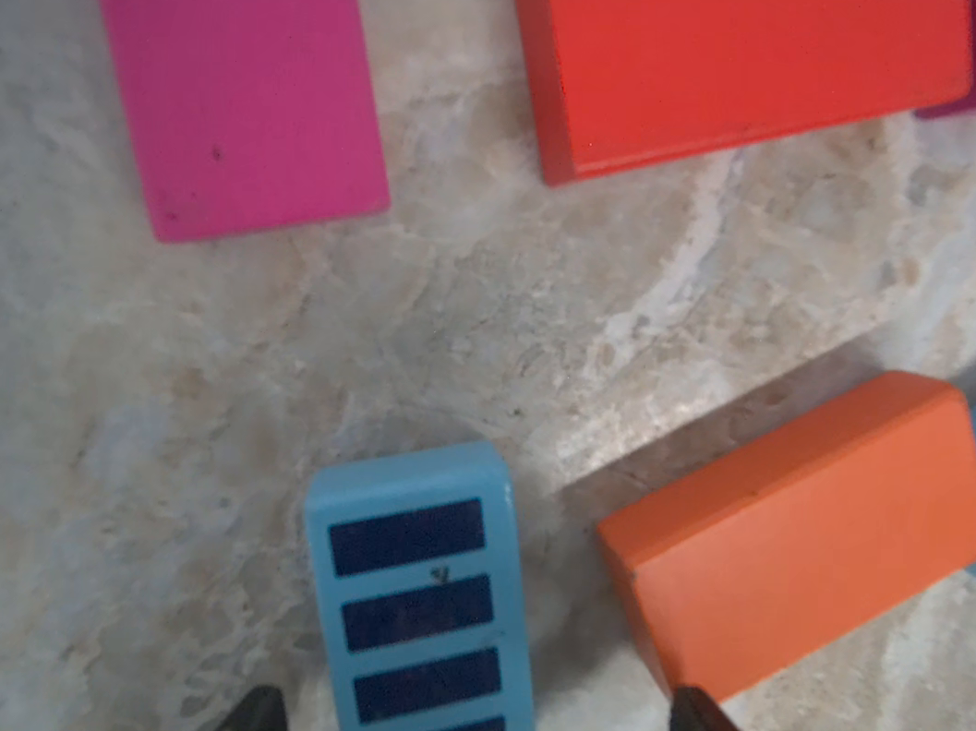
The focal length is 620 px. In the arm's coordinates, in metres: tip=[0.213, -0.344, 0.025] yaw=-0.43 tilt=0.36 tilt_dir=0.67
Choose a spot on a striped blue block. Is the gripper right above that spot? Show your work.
Striped blue block: at (422, 651)
Going straight down, the gripper lands at: (480, 711)
Offset right in the picture ≈ -0.009 m
Offset up in the picture ≈ 0.012 m
Picture right, in the arm's axes = (cos(yaw), sin(yaw)) = (cos(-0.43), sin(-0.43)) = (0.909, -0.417)
Picture up, in the arm's axes = (-sin(yaw), cos(yaw)) = (0.417, 0.909)
Move = offset right · picture right + offset up · picture up = -0.009 · (0.909, -0.417) + 0.012 · (0.417, 0.909) = (-0.003, 0.015) m
Goal = tip + move = (0.213, -0.344) + (-0.003, 0.015) = (0.210, -0.329) m
Length of the move = √((-0.003)² + 0.015²) = 0.015 m
Lined up (within 0.02 m)? 0.015 < 0.02, so yes
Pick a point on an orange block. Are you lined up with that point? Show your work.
Orange block: at (796, 535)
Going straight down, the gripper lands at: (480, 711)
Offset right in the picture ≈ 0.050 m
Offset up in the picture ≈ 0.024 m
Picture right, in the arm's axes = (cos(yaw), sin(yaw)) = (cos(-0.43), sin(-0.43)) = (0.909, -0.417)
Picture up, in the arm's axes = (-sin(yaw), cos(yaw)) = (0.417, 0.909)
Move = offset right · picture right + offset up · picture up = 0.050 · (0.909, -0.417) + 0.024 · (0.417, 0.909) = (0.055, 0.001) m
Goal = tip + move = (0.213, -0.344) + (0.055, 0.001) = (0.268, -0.343) m
Length of the move = √(0.055² + 0.001²) = 0.055 m
Lined up (within 0.02 m)? 0.055 ≥ 0.02, so no
